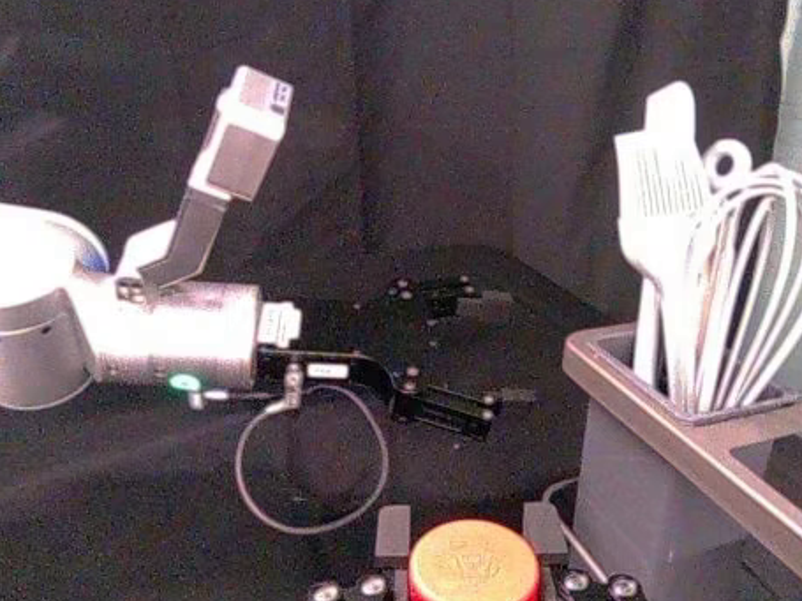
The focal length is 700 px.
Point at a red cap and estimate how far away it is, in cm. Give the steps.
Pixel: (475, 571)
Edge pixels: (411, 595), (538, 595)
Size in the image = 538 − 411 = 127 px
True size ≈ 2.3 cm
Distance from the camera = focal length × true size / size in the image = 700 × 2.3 / 127 = 12.7 cm
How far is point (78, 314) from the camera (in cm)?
34.4
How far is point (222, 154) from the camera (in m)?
0.277
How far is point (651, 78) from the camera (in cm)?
81.6
